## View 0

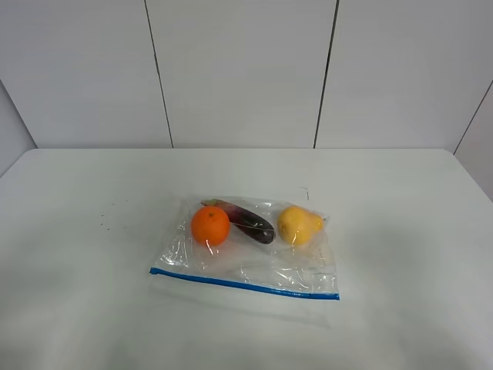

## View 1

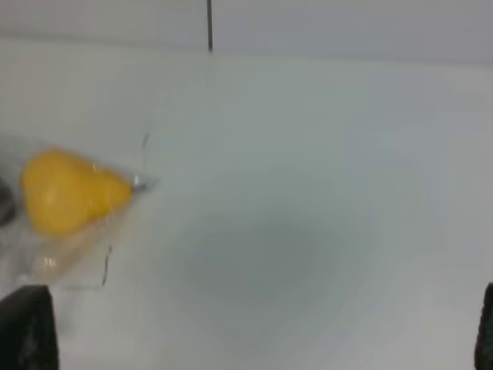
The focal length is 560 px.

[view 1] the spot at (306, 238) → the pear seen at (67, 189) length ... 21.0 centimeters.
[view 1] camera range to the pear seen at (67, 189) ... 47.7 centimeters.
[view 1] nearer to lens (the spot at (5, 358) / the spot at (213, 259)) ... The spot at (5, 358).
